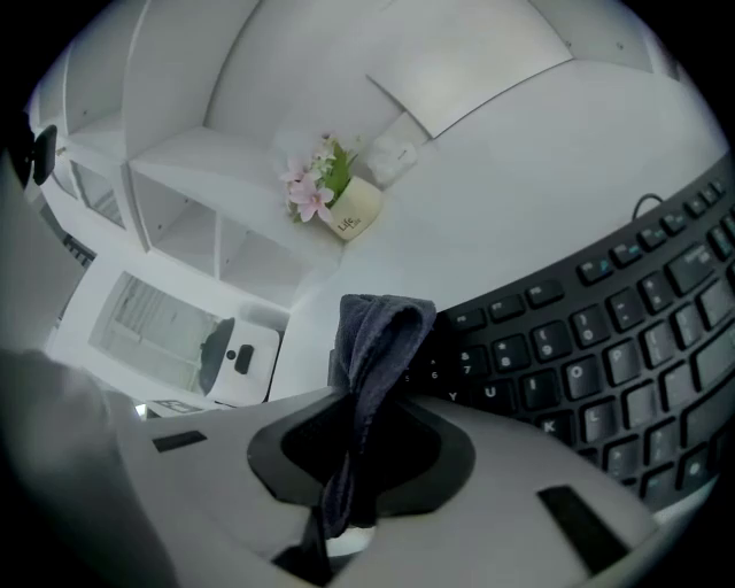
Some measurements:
Comparing the spot at (324, 168) with the spot at (287, 373), the object at greater depth is the spot at (287, 373).
Between the spot at (516, 233) and the spot at (525, 351), the one closer to the camera is the spot at (525, 351).
The estimated depth of the spot at (364, 234) from the camera is 32 cm.
In camera coordinates, the spot at (393, 283) has a depth of 19 cm.
The spot at (471, 364) has a depth from the camera of 8 cm.
